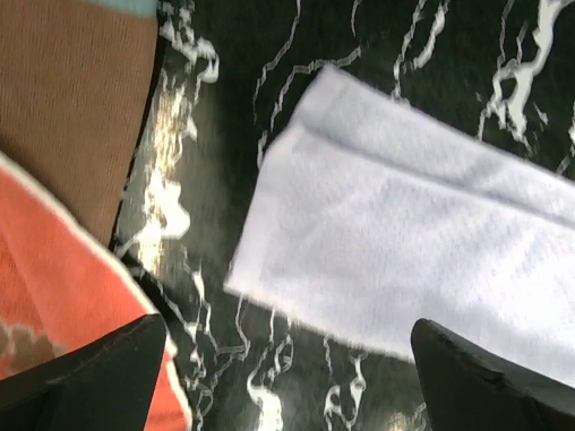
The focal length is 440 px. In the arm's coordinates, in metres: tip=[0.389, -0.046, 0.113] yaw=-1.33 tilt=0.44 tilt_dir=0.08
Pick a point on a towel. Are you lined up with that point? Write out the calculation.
Towel: at (49, 71)
Spot straight below the gripper: (276, 228)
Gap right in the image ≈ -0.097 m
Gap up in the image ≈ 0.077 m
Image right, in the arm's axes = (cos(yaw), sin(yaw)) = (cos(-1.33), sin(-1.33)) = (0.238, -0.971)
Image up, in the arm's axes = (-sin(yaw), cos(yaw)) = (0.971, 0.238)
Move = gap right · image right + gap up · image up = -0.097 · (0.238, -0.971) + 0.077 · (0.971, 0.238) = (0.052, 0.113) m
New position = tip + move = (0.389, -0.046) + (0.052, 0.113) = (0.441, 0.067) m
Distance to move = √(0.052² + 0.113²) = 0.124 m
Lined up (within 0.02 m)? 0.124 ≥ 0.02, so no
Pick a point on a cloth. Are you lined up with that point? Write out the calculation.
Cloth: at (388, 221)
Spot straight below the gripper: (276, 228)
Gap right in the image ≈ 0.062 m
Gap up in the image ≈ 0.003 m
Image right, in the arm's axes = (cos(yaw), sin(yaw)) = (cos(-1.33), sin(-1.33)) = (0.238, -0.971)
Image up, in the arm's axes = (-sin(yaw), cos(yaw)) = (0.971, 0.238)
Move = gap right · image right + gap up · image up = 0.062 · (0.238, -0.971) + 0.003 · (0.971, 0.238) = (0.018, -0.059) m
New position = tip + move = (0.389, -0.046) + (0.018, -0.059) = (0.407, -0.105) m
Distance to move = √(0.018² + (-0.059)²) = 0.062 m
Lined up (within 0.02 m)? 0.062 ≥ 0.02, so no
